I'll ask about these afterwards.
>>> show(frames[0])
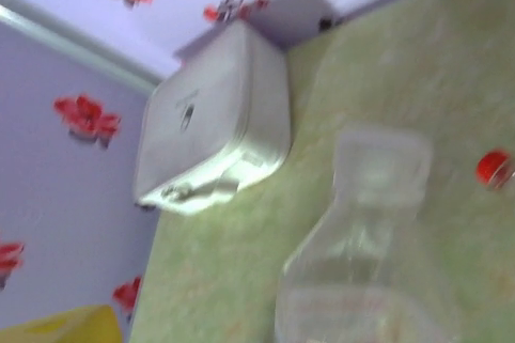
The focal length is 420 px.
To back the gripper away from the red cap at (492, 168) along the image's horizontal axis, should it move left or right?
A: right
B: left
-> B: left
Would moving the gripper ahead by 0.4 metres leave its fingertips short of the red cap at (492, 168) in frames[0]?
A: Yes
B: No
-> B: No
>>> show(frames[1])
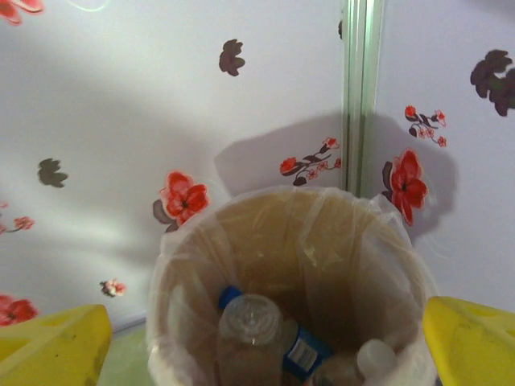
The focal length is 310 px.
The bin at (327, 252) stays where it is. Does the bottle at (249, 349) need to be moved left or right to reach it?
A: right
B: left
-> A: right
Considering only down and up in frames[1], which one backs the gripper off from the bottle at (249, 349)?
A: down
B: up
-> B: up
